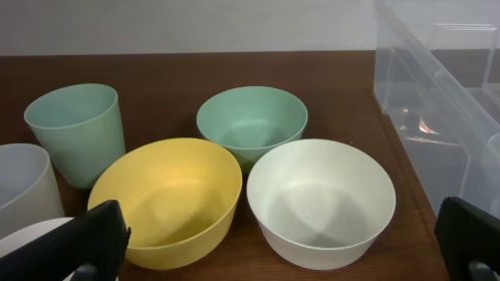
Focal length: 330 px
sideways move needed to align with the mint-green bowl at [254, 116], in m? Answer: left: 0.039
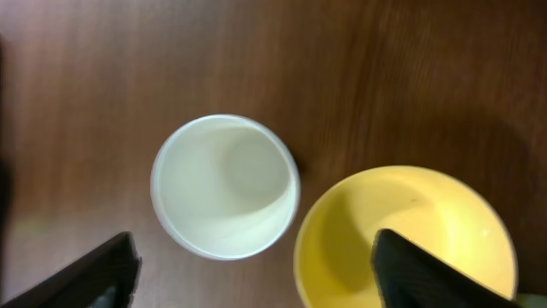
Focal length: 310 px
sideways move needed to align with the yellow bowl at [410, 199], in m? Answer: right: 0.109
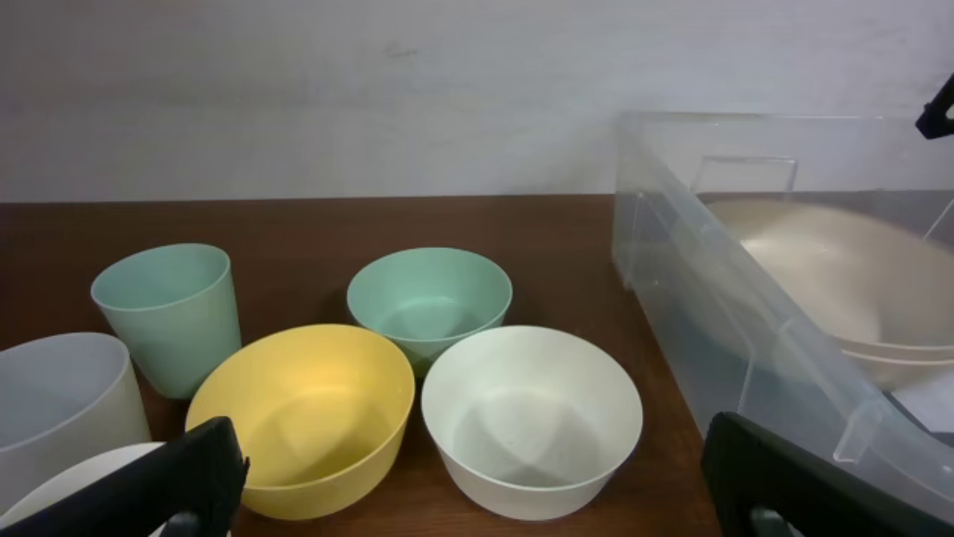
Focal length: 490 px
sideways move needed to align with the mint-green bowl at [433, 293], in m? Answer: left: 0.039
